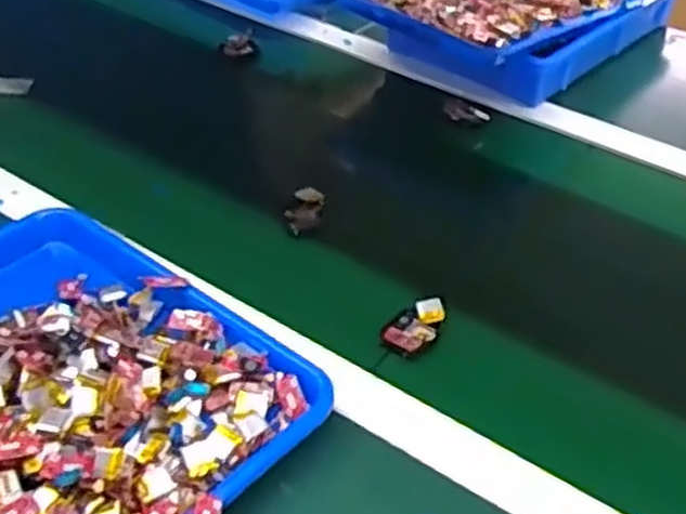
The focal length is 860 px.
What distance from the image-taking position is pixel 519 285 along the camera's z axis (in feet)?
2.682

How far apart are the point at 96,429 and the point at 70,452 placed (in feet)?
0.131

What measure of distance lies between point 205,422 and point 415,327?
6.74 inches

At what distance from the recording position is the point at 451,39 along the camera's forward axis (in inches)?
34.10

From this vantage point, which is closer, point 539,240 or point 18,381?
point 18,381

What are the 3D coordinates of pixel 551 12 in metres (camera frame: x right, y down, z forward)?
(0.222, -0.260, 0.886)

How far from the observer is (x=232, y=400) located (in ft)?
1.950

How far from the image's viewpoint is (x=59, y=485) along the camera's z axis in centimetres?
53.0

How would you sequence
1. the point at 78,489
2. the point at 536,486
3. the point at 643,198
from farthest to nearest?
the point at 643,198 > the point at 536,486 > the point at 78,489

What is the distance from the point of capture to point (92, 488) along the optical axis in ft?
1.752

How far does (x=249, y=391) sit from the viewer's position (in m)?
0.596

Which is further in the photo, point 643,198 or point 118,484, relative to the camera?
point 643,198

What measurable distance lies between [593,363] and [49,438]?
49.1 centimetres

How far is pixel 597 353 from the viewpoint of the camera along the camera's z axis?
808 mm

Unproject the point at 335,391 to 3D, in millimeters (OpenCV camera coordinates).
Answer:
(-3, 92, 595)

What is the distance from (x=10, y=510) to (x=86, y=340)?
0.121 metres

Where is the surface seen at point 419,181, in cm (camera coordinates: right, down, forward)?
(10.4, -10.0, 112.6)

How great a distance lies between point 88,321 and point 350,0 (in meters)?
0.472

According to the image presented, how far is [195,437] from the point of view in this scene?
0.571m

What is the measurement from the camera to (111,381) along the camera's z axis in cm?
59.5

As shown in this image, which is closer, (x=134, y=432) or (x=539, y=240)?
(x=134, y=432)

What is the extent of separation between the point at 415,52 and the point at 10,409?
2.051 feet

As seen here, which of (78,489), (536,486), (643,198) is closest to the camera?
(78,489)
